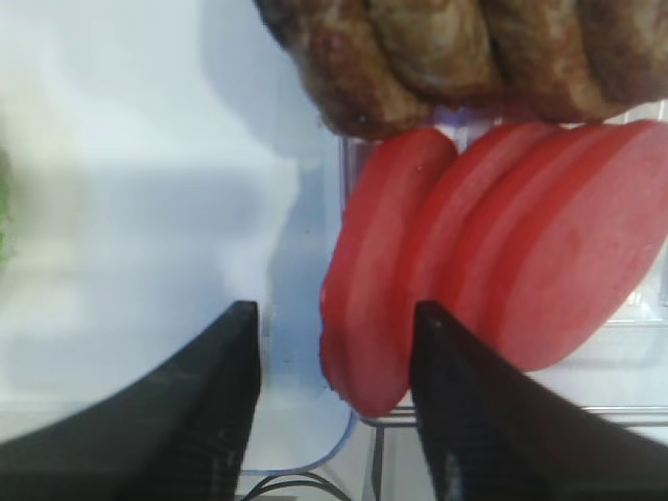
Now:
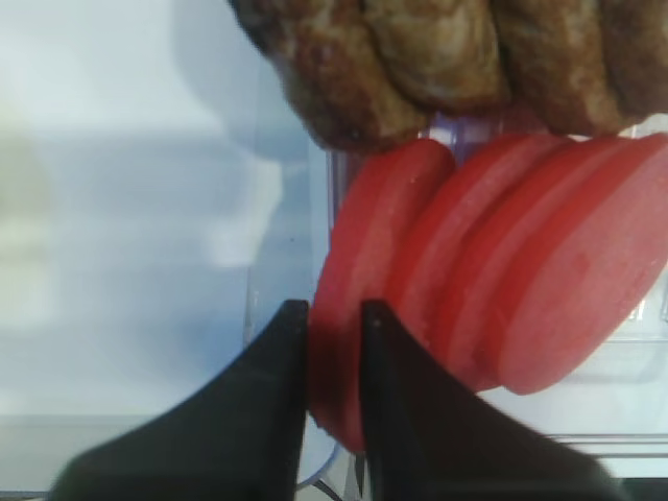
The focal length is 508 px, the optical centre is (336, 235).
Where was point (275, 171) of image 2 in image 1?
[292, 168]
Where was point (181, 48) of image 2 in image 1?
[206, 55]
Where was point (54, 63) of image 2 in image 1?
[94, 70]
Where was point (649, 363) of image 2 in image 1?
[651, 348]
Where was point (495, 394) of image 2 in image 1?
hidden
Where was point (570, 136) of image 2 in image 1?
[561, 125]
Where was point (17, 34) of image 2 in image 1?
[60, 45]
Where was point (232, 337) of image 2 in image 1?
hidden
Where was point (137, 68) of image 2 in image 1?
[167, 74]
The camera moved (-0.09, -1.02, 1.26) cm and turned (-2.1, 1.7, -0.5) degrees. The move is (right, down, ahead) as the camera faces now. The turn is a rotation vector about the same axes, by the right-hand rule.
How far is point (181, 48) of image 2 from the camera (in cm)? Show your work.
In image 1: (206, 55)
Lens distortion: small
Corrected for the turn = (206, 55) rotated by (2.1, -1.7, 0.5) degrees = (190, 31)
Shift in y = 31 - 48 = -17 px
Pixels from centre = 31 - 235 = -204 px
Depth = (focal length * move down - pixels from centre * move ahead) / shift = (508 * (-1.02) - (-204) * 1.26) / (-17) = (-518.16 - (-257.04)) / (-17) = -261.12 / (-17) = 15.4 cm
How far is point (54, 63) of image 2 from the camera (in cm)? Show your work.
In image 1: (94, 70)
Lens distortion: small
Corrected for the turn = (94, 70) rotated by (2.1, -1.7, 0.5) degrees = (74, 44)
Shift in x = 74 - 54 = 20 px
Pixels from centre = 74 - 336 = -262 px
Depth = (focal length * move right - pixels from centre * move ahead) / shift = (508 * (-0.09) - (-262) * 1.26) / 20 = (-45.72 - (-330.12)) / 20 = 284.4 / 20 = 14.2 cm
